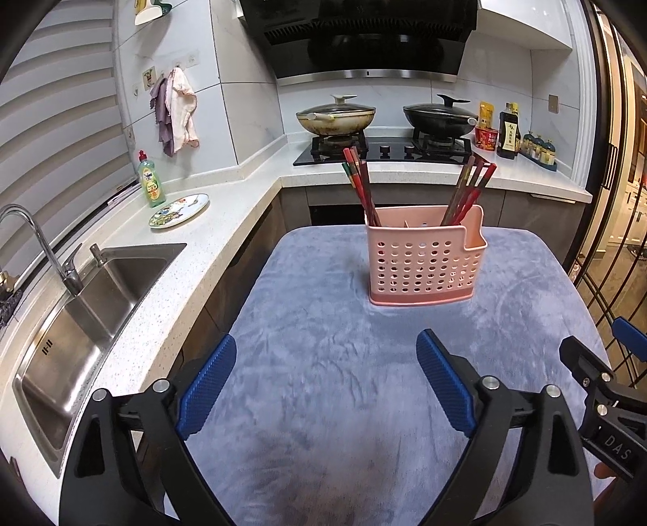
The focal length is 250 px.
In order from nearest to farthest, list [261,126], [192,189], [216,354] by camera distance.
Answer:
[216,354]
[192,189]
[261,126]

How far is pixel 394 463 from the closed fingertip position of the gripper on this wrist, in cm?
21.8

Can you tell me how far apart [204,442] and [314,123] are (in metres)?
0.942

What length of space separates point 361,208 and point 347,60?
0.738m

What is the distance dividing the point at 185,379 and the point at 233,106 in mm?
877

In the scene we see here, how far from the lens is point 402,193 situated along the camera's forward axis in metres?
0.755

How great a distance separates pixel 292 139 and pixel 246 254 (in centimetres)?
91.9

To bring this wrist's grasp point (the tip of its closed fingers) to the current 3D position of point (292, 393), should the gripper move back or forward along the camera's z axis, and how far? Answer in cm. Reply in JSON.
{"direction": "forward", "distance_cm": 16.4}

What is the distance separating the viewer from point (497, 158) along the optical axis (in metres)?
0.827

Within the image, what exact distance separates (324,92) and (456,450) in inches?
54.32

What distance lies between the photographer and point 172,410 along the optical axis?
2.36 inches

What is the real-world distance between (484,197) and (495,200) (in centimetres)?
5.3

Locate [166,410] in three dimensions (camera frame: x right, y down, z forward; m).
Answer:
(-0.052, 0.048, 0.058)

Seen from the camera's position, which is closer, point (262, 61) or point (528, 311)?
point (528, 311)

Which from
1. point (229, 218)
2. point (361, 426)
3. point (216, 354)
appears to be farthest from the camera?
point (229, 218)

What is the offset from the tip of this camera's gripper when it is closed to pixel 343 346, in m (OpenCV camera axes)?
(0.027, 0.087, 0.213)

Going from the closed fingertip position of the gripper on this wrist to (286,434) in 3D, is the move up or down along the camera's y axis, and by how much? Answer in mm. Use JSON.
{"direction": "down", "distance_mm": 175}

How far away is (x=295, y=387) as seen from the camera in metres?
0.301

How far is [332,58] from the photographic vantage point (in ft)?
2.780

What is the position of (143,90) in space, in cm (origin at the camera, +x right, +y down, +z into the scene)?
(-68.2, -64.7, 57.4)

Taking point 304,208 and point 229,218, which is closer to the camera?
point 229,218

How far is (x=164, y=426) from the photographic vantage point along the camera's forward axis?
1.98 inches

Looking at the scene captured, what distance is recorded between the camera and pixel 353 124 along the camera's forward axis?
31.76 inches

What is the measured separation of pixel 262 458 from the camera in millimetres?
223

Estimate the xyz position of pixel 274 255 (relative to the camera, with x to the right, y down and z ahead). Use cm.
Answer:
(-11.1, -1.7, 55.1)

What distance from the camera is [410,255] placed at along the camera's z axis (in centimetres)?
32.8

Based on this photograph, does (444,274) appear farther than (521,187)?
No
